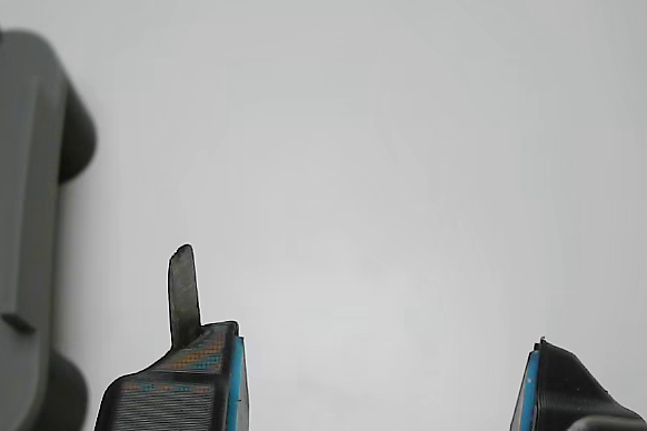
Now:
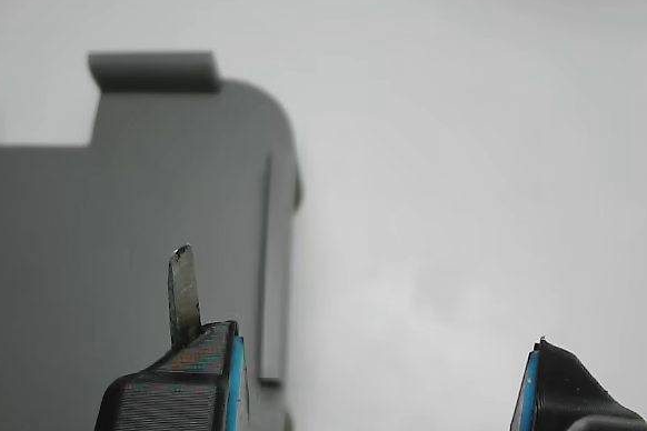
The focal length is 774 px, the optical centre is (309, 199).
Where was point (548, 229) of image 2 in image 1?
[352, 147]
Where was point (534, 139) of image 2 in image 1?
[331, 59]
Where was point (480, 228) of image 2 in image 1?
[274, 156]
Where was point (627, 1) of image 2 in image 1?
out of view
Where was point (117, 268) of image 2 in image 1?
out of view
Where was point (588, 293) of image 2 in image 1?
[406, 209]
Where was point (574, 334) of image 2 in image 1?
[393, 256]
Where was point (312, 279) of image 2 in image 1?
[102, 231]
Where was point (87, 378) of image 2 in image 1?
out of view
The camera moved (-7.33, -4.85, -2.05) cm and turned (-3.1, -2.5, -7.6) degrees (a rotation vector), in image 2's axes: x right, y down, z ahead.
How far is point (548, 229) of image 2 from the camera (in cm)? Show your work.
Same point in image 1: (352, 147)
Lens distortion: too large to triangulate
Depth: about 33.5 cm
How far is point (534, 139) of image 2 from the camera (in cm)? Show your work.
Same point in image 1: (331, 59)
Lens distortion: too large to triangulate
Depth: about 35.3 cm
